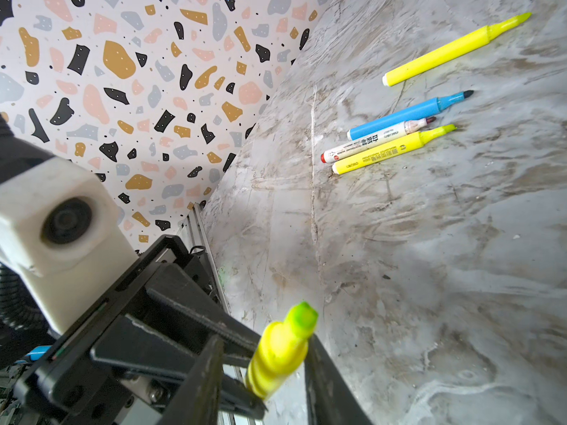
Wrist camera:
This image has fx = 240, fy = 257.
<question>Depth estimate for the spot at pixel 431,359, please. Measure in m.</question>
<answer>That's 0.180 m.</answer>
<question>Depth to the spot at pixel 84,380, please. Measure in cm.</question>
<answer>About 10.3 cm from the camera.</answer>
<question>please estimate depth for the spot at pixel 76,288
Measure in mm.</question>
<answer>Its depth is about 111 mm.</answer>
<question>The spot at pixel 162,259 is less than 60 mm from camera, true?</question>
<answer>no</answer>
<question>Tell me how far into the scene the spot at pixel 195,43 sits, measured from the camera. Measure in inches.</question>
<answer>About 20.5 in.</answer>
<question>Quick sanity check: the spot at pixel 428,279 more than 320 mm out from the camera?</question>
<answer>no</answer>
